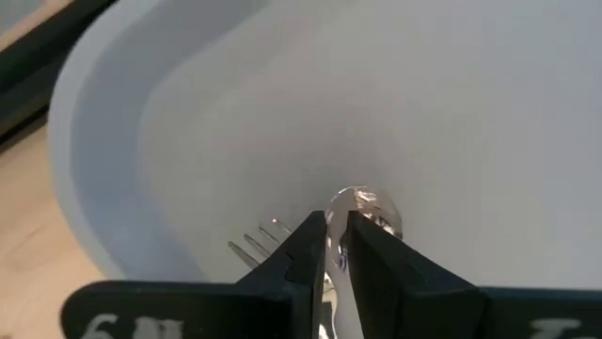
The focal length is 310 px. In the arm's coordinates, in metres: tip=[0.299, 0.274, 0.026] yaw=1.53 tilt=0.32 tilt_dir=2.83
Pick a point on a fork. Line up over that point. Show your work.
Fork: at (270, 240)
Spot straight below the gripper: (319, 210)
Offset right in the image ~ -0.023 m
Offset up in the image ~ -0.014 m
Image right, in the arm's axes = (cos(yaw), sin(yaw)) = (cos(1.53), sin(1.53)) = (0.041, 0.999)
Image up, in the arm's axes = (-sin(yaw), cos(yaw)) = (-0.999, 0.041)
Move = offset right * image right + offset up * image up = -0.023 * (0.041, 0.999) + (-0.014) * (-0.999, 0.041) = (0.013, -0.024) m
New position = tip + move = (0.299, 0.274) + (0.013, -0.024) = (0.312, 0.250) m
Distance to move = sqrt(0.013**2 + (-0.024)**2) = 0.027 m
Lined up before the move (within 0.02 m)? 0.027 >= 0.02, so no
